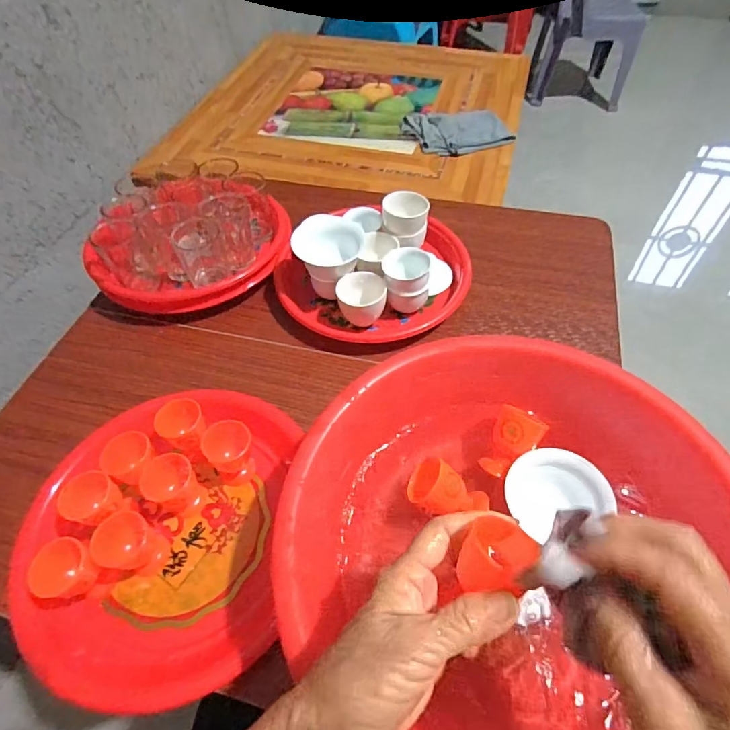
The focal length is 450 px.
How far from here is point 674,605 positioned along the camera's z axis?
0.580 ft

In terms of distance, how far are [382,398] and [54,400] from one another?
0.391 m

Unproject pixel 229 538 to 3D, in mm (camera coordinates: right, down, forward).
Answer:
(-121, 155, 400)

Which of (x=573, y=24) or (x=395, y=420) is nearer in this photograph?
(x=395, y=420)

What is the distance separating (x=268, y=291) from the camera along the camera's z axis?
58.2 cm

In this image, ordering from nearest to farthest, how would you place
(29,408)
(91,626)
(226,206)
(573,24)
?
(91,626) → (29,408) → (226,206) → (573,24)

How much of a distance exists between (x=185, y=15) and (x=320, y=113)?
0.315 meters

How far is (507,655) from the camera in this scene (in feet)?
1.083

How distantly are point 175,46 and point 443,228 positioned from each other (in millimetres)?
712

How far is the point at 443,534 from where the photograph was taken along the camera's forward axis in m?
0.257

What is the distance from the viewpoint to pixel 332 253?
536mm

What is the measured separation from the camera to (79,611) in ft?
1.200

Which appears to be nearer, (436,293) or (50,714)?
(436,293)

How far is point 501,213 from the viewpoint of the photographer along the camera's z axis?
649mm

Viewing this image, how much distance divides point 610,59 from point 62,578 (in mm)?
2398

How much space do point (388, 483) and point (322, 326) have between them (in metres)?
0.212

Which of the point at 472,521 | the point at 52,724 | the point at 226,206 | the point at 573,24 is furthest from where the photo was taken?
the point at 573,24

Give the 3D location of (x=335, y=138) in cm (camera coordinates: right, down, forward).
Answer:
(-5.7, -44.4, 87.8)

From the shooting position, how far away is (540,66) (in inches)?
73.09

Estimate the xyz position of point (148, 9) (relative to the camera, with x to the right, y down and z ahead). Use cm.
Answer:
(-38.3, -63.0, 79.6)

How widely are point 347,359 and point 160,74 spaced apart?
2.441 feet

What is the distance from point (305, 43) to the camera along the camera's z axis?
43.69 inches

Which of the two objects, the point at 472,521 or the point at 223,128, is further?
the point at 223,128
